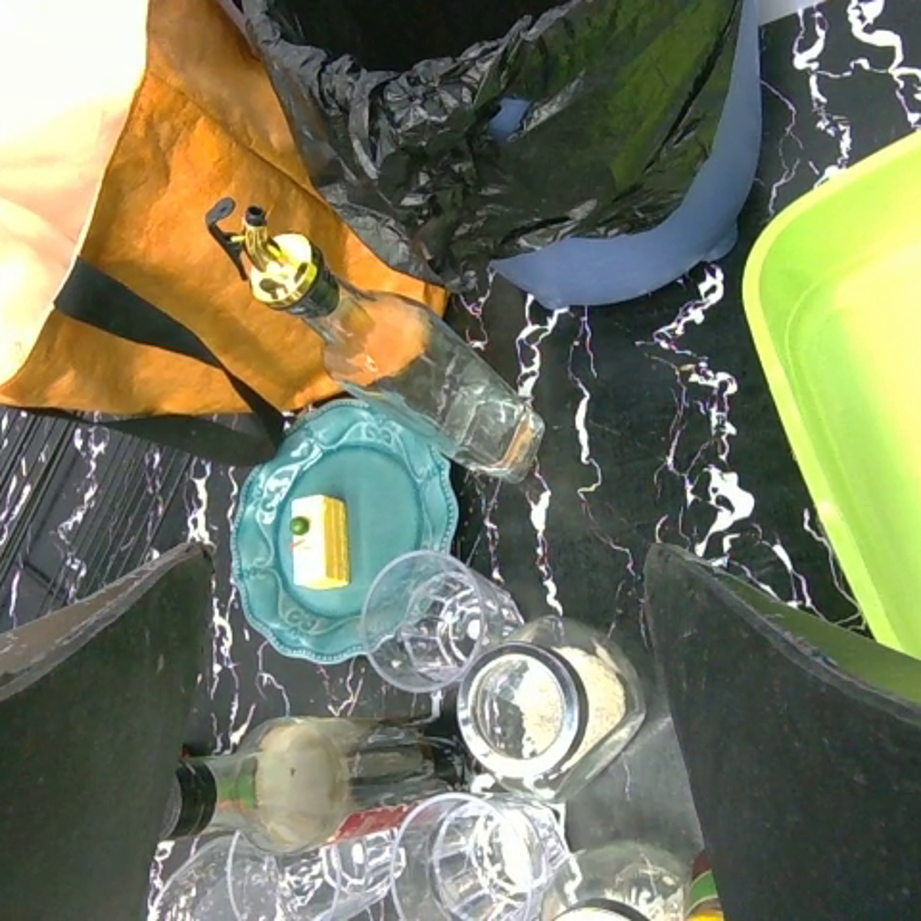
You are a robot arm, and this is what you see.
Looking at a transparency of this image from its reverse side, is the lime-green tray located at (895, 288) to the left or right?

left

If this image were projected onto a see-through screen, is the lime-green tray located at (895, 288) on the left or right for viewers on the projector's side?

right

